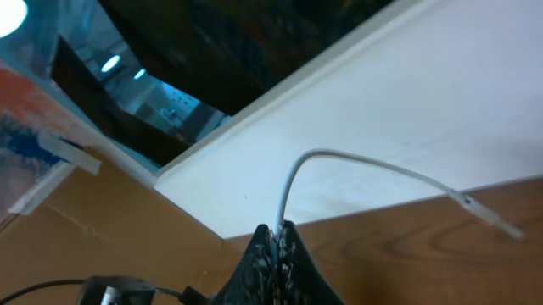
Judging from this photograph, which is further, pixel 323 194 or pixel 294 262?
pixel 323 194

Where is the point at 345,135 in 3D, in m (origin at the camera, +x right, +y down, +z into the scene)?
(0.152, -0.032, 0.545)

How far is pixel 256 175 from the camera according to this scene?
74.0 centimetres

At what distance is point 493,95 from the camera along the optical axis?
1.319 ft

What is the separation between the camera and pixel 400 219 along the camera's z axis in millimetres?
603

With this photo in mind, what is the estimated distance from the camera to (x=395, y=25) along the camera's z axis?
0.389m

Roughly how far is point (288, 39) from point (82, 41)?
2.968 feet

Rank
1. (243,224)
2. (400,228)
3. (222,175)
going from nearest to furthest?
(400,228)
(222,175)
(243,224)

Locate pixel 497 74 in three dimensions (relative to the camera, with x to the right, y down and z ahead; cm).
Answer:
(32.0, -10.8, 38.1)

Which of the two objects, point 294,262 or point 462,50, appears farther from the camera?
point 462,50

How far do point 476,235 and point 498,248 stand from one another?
0.038 m

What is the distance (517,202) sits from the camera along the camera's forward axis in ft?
1.521

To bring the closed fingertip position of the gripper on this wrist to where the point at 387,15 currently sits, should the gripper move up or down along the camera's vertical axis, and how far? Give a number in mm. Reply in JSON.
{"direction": "up", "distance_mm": 235}

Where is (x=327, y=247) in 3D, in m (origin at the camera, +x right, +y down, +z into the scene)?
(0.150, 0.245, 0.698)

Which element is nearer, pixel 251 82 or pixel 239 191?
pixel 239 191

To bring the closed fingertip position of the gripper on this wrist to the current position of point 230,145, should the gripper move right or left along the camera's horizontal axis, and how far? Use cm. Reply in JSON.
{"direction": "left", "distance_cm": 9.6}

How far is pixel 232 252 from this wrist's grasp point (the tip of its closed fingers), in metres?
0.983

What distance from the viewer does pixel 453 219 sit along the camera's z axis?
520 mm

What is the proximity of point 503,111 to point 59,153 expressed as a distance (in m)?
1.130

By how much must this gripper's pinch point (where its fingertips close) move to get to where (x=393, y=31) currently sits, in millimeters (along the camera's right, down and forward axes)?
(179, -207, 298)

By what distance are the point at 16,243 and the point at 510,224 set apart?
3.747ft

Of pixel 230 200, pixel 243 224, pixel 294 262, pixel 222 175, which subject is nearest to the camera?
pixel 294 262

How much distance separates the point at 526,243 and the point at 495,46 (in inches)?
11.85

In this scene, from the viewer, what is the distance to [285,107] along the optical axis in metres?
0.551

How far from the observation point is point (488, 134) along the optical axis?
1.461ft

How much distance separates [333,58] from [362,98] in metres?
0.086

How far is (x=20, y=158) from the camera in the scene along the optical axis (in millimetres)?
806
